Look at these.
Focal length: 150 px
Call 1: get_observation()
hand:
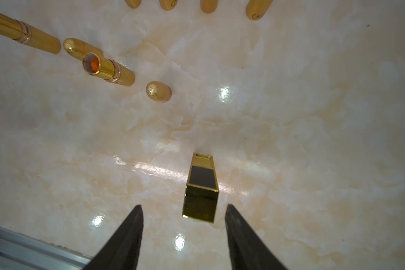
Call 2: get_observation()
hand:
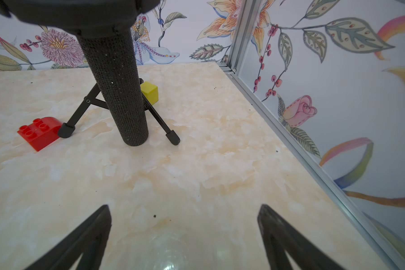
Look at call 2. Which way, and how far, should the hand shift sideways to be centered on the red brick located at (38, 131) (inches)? left: 7.9 inches
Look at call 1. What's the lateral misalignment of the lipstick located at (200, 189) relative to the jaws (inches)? right: 0.4 inches
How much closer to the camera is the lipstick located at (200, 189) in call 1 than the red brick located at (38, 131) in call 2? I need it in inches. 4.1 inches
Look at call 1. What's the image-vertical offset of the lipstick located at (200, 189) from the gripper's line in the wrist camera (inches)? up: 0.3 inches
